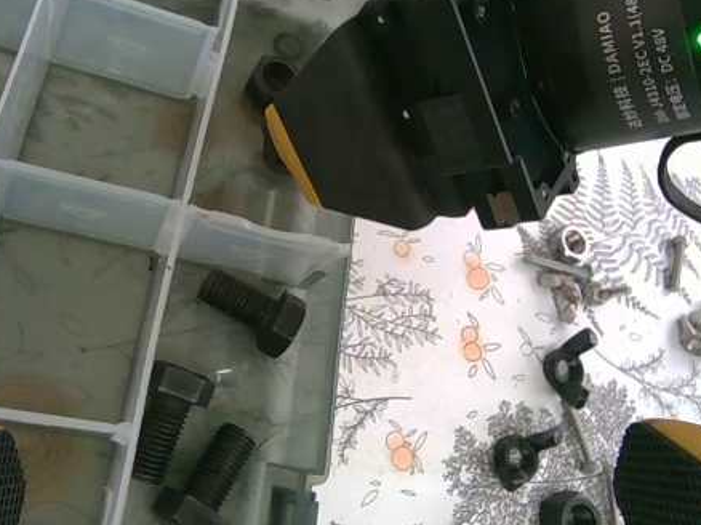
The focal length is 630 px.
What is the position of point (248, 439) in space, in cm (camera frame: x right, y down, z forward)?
(-3.8, 6.5, 23.6)

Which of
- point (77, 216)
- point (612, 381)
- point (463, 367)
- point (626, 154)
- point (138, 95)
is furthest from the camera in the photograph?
point (626, 154)

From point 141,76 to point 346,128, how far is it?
0.133 metres

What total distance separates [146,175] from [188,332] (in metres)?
0.069

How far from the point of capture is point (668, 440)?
0.086 metres

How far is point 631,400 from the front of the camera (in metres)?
0.338

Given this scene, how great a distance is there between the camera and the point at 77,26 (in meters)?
0.231

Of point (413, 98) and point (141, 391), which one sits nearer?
point (413, 98)

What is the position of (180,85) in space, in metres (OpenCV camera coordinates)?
(-0.074, -0.077, 0.266)

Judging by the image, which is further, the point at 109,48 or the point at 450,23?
the point at 109,48

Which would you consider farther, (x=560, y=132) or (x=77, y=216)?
(x=77, y=216)

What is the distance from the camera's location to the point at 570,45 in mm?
143

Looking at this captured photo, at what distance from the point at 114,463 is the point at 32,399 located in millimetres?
39

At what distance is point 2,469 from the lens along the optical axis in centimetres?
8.8

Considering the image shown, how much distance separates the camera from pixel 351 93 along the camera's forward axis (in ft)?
0.541

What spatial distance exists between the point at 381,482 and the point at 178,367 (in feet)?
0.332

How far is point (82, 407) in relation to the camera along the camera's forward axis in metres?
0.230

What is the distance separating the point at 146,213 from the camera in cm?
21.3

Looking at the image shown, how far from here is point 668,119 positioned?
5.71 inches

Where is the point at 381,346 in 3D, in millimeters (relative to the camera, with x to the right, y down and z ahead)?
(14, 37, 288)

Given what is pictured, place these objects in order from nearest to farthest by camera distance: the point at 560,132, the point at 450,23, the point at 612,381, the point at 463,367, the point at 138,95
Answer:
1. the point at 450,23
2. the point at 560,132
3. the point at 138,95
4. the point at 463,367
5. the point at 612,381

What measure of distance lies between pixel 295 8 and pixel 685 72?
22.5 centimetres

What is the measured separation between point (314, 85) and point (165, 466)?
0.471ft
